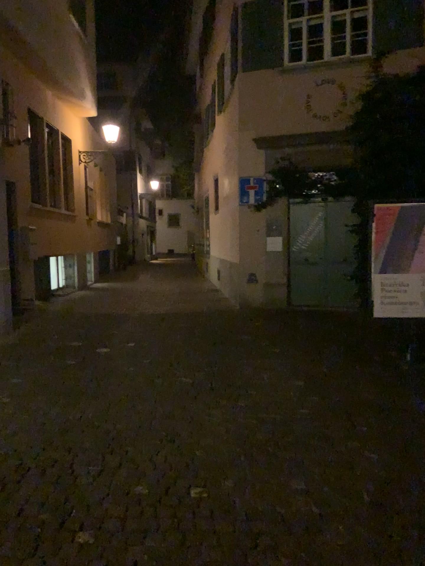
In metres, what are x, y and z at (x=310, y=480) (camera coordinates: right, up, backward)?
(0.65, -1.34, -3.12)

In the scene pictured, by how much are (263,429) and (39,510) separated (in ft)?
6.00

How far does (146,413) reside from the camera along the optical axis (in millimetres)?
4070

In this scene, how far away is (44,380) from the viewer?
190 inches

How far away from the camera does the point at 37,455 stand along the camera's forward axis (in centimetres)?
326

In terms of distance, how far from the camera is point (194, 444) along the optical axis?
3.53m

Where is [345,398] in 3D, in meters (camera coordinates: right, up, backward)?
(1.27, -1.15, -4.47)

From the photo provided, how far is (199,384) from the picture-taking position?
191 inches

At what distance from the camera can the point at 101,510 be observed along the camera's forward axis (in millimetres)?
2662

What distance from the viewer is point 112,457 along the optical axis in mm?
3273

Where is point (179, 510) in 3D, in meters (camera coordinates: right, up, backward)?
(-0.18, -1.34, -2.69)

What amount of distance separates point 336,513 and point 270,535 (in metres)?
0.47

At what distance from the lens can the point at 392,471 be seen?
10.6 ft

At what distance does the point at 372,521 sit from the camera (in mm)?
2650
